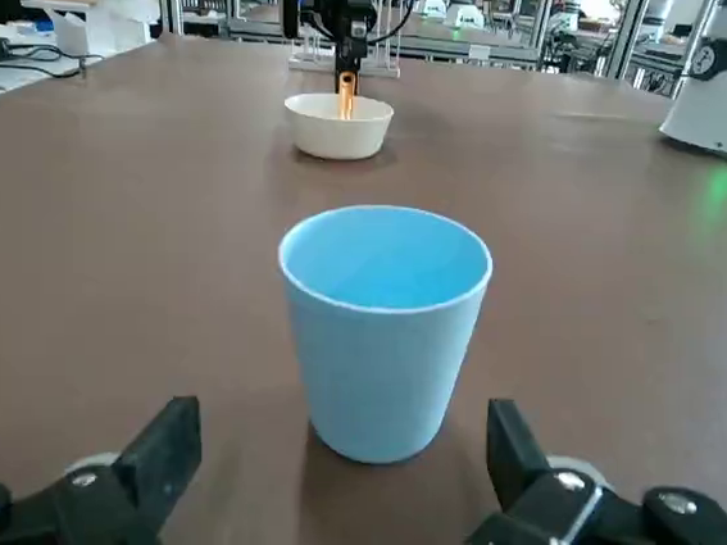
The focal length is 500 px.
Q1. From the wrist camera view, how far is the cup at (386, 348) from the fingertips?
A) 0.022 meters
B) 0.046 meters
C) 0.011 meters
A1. A

